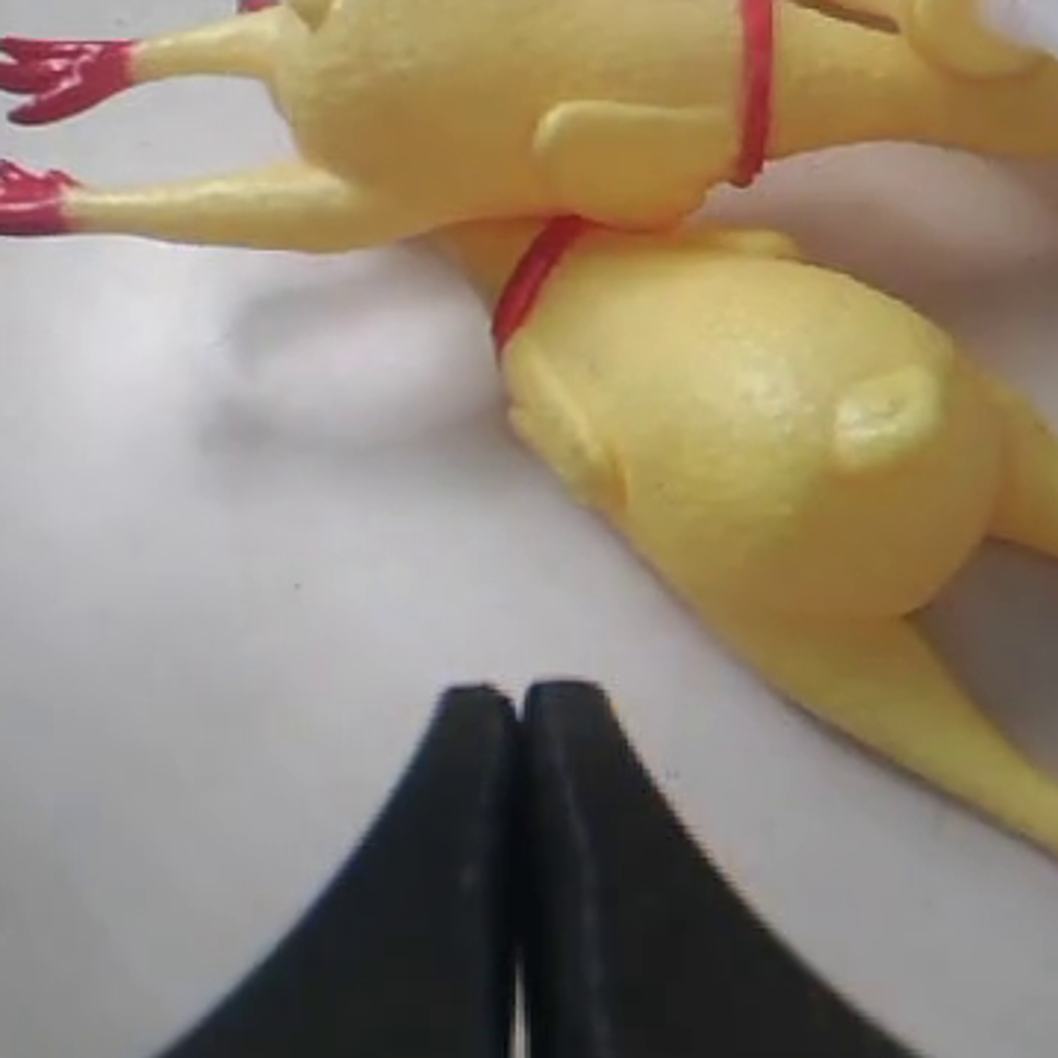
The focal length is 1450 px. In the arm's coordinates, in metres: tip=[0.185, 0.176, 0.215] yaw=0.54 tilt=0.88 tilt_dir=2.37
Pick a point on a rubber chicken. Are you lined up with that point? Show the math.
Rubber chicken: pixel (470, 63)
Spot straight below the gripper: (806, 1027)
Gap right in the image: about -0.050 m
Gap up in the image: about 0.195 m
Image right, in the arm's axes = (cos(yaw), sin(yaw)) = (cos(0.54), sin(0.54)) = (0.858, 0.514)
Image up, in the arm's axes = (-sin(yaw), cos(yaw)) = (-0.514, 0.858)
Move = gap right * image right + gap up * image up = -0.050 * (0.858, 0.514) + 0.195 * (-0.514, 0.858) = (-0.143, 0.142) m
Target = tip + move = (0.185, 0.176) + (-0.143, 0.142) = (0.042, 0.318) m
Distance to move = sqrt((-0.143)^2 + 0.142^2) = 0.202 m
Lined up (within 0.02 m)? 0.202 >= 0.02, so no
